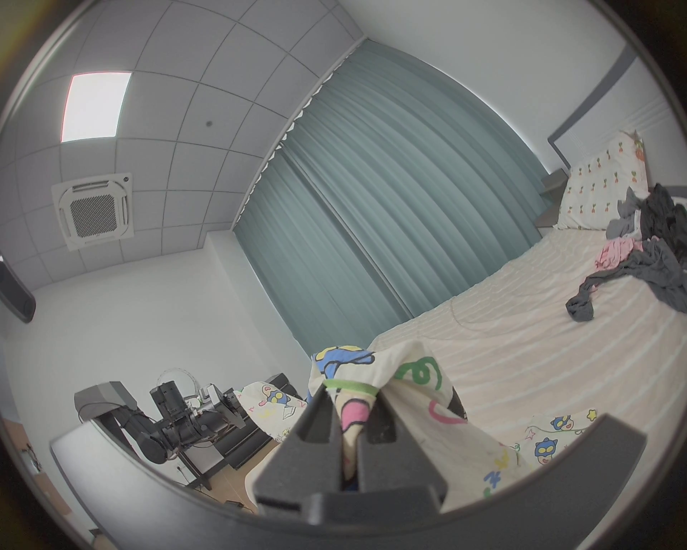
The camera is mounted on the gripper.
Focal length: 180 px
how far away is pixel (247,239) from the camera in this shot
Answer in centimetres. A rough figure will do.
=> About 271 centimetres.
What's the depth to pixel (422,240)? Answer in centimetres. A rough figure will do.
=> About 148 centimetres.
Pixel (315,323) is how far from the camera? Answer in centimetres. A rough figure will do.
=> About 230 centimetres.
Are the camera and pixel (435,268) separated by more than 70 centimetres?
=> Yes.
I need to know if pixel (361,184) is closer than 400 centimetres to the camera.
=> Yes.
